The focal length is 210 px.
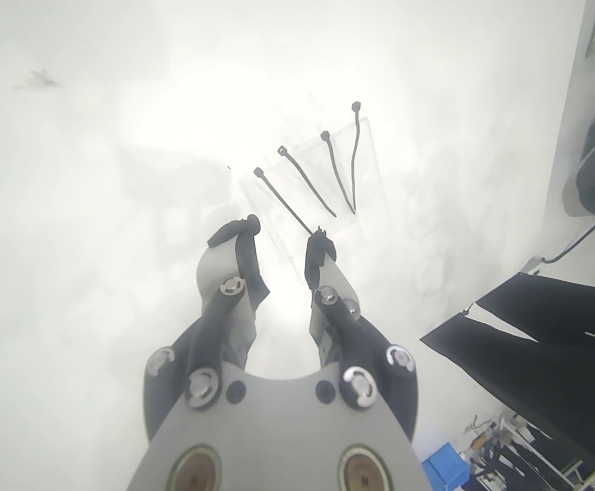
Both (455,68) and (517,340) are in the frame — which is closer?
(455,68)

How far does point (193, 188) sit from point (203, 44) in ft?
0.301

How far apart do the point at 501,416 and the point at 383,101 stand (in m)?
4.364

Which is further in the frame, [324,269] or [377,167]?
[377,167]

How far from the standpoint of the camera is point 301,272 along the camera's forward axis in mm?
214

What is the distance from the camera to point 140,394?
0.653 ft

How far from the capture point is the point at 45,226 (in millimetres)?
138

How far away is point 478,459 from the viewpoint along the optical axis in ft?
9.163

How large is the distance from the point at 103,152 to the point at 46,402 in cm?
21.4

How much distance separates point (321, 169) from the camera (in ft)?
0.610

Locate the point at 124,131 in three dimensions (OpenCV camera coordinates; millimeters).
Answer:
(-106, -73, 136)

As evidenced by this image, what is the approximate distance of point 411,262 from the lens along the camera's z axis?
0.857 feet

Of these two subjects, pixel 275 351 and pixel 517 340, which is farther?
pixel 517 340

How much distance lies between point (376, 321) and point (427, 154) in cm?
20.7

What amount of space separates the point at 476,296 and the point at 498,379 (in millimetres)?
392

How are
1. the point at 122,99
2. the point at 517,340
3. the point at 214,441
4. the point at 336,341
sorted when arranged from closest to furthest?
the point at 214,441 → the point at 336,341 → the point at 122,99 → the point at 517,340

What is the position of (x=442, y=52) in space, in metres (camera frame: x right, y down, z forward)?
(0.141, -0.173, 0.187)

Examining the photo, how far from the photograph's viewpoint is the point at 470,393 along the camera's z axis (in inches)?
83.59

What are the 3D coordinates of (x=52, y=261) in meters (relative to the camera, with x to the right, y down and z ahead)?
(-0.164, 0.012, 0.145)

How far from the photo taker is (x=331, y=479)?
42 mm

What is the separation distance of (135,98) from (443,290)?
400mm

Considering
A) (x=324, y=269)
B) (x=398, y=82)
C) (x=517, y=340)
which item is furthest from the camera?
(x=517, y=340)

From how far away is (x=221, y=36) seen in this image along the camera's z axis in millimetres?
136
